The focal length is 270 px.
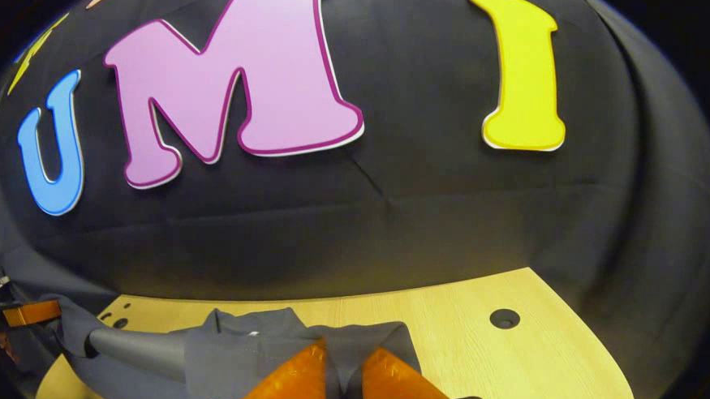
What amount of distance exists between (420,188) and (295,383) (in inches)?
12.28

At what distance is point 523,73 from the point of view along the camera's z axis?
0.871 ft

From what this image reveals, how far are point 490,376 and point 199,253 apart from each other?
49.6 cm

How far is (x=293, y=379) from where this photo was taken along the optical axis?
7.8cm

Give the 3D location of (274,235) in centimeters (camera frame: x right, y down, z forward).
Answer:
(-11.9, 6.0, 36.9)

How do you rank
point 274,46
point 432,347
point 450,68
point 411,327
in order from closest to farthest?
1. point 274,46
2. point 450,68
3. point 432,347
4. point 411,327

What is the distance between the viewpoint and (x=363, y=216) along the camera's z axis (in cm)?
36.5

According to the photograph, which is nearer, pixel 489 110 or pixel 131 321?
pixel 489 110

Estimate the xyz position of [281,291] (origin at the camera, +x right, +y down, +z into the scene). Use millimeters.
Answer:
(-137, 193, 441)

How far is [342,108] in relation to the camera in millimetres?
286

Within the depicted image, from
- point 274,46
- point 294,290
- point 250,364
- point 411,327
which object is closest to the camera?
point 250,364

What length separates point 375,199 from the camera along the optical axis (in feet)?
1.158

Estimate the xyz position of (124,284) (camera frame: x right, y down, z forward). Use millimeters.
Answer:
(-569, 218, 417)

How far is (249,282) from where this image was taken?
42.2 cm

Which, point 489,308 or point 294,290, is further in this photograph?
point 294,290

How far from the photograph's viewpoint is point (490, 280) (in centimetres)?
44.8

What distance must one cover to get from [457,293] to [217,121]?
1.616ft

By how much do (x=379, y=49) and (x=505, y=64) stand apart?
172 millimetres

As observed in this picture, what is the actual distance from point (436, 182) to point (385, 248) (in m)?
0.141

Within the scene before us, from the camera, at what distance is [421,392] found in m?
0.067

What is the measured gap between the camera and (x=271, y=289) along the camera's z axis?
1.430 ft

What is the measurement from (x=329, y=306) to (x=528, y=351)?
359 millimetres

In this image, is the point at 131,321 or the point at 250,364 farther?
the point at 131,321
